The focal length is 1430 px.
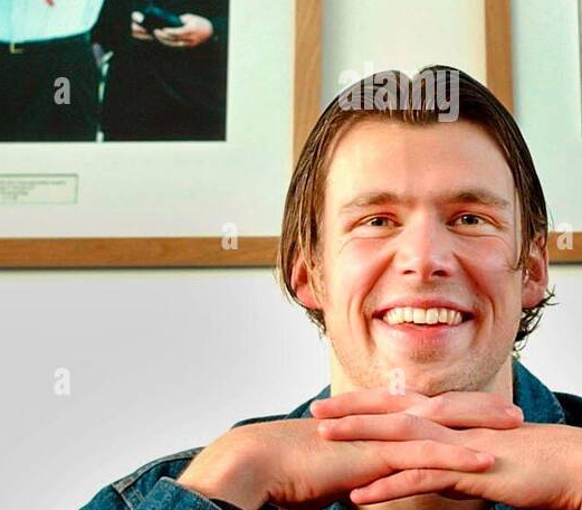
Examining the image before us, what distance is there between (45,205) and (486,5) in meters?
0.56

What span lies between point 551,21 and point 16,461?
78 centimetres

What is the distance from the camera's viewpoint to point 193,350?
1615 mm

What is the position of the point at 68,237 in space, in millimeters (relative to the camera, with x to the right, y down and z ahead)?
(-249, -20, 1630)

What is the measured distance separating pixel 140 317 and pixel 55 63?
0.32 meters

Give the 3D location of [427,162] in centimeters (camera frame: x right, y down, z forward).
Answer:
(11, -8, 116)

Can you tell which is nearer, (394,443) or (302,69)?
(394,443)

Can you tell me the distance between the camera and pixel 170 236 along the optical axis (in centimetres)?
162

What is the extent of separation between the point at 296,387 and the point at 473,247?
0.50m

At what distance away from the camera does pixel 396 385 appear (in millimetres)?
1119

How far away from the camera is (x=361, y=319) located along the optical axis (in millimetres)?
1147

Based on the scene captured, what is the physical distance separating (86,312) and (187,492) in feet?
2.08

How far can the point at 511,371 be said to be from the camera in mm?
1227

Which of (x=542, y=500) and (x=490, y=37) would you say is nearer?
(x=542, y=500)

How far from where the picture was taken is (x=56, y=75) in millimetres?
1678

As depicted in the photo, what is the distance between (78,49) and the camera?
5.52ft

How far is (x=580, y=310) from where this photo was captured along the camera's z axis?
5.16 feet

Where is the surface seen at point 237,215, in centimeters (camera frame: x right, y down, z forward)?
(-6, -4, 162)

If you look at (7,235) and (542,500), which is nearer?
(542,500)

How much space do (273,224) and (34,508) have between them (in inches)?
15.8

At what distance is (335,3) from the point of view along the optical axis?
1.68 m
